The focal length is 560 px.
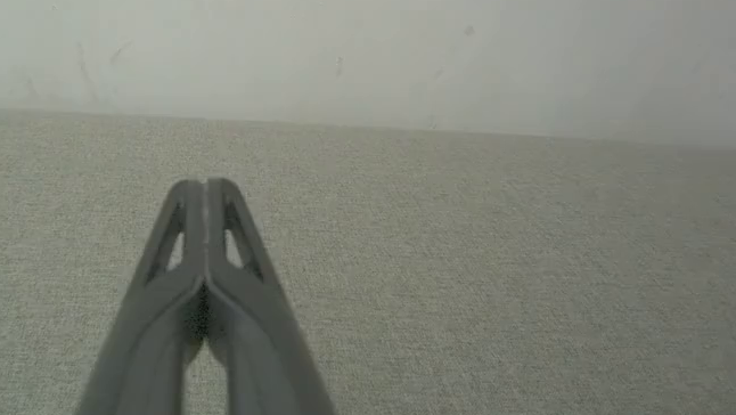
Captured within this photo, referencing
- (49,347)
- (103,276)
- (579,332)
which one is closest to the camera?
(49,347)

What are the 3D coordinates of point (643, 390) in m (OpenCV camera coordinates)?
(0.109, 0.073, 0.277)

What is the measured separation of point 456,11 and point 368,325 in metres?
0.395

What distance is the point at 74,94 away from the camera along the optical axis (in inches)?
20.74

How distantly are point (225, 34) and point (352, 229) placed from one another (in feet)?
0.976

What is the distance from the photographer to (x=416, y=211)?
1.149ft

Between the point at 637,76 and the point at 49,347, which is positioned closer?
the point at 49,347

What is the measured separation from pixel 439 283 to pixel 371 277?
33 mm

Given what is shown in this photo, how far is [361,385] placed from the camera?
0.803 feet

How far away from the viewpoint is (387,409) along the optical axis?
0.786ft

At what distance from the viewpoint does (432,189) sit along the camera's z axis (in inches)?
14.68

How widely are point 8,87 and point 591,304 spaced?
20.86 inches

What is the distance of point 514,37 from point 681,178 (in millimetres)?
233

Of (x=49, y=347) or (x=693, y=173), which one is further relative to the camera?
(x=693, y=173)

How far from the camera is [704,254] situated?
0.363m

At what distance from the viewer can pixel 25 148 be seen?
336 millimetres

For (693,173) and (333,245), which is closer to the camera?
(333,245)

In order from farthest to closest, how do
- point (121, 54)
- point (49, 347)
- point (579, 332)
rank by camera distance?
point (121, 54) > point (579, 332) > point (49, 347)

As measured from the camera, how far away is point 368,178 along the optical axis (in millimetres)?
374

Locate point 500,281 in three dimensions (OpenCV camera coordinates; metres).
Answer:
(0.062, 0.035, 0.312)

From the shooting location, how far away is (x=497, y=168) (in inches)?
16.05

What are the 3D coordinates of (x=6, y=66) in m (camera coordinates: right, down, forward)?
(-0.358, -0.136, 0.490)

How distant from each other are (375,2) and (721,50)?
38.5cm
